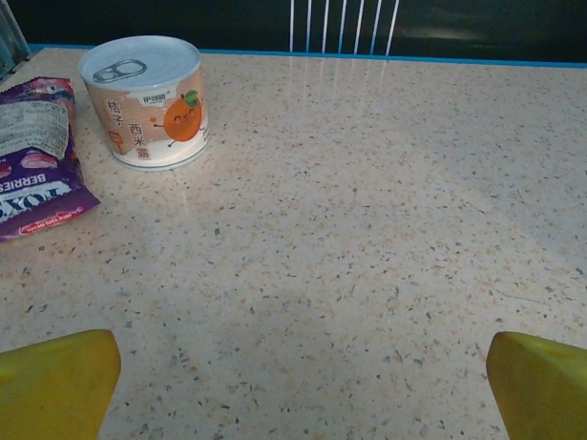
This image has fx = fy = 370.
- camera depth of the spot at pixel [524, 319] (cm): 19
- camera-to-spot at pixel [204, 322] distance (cm): 18
- the spot at pixel [492, 250] distance from viewpoint (cm): 22
- the spot at pixel [363, 342] z distance from camera (cm): 18
- distance camera to the spot at pixel [88, 303] (cm): 19
- measured depth of the spot at pixel [217, 363] (cm): 17
